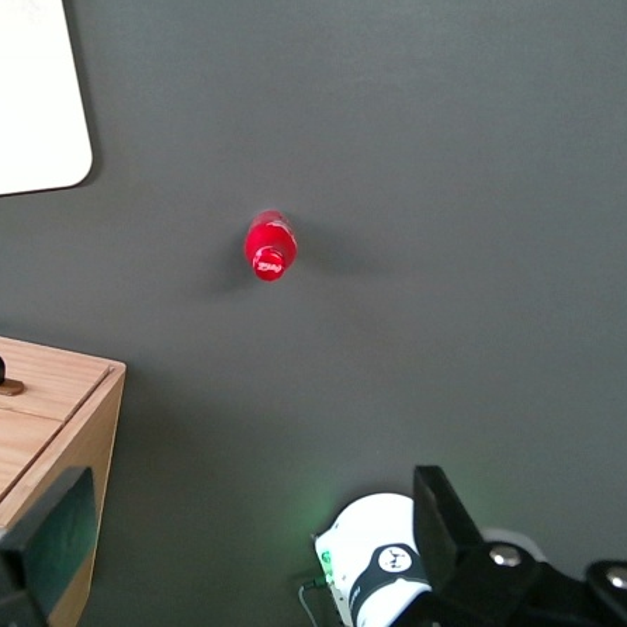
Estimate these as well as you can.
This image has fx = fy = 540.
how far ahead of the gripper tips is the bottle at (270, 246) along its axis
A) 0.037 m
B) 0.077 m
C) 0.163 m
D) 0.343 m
D
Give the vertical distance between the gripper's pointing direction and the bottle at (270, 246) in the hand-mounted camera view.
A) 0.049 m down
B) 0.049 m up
B
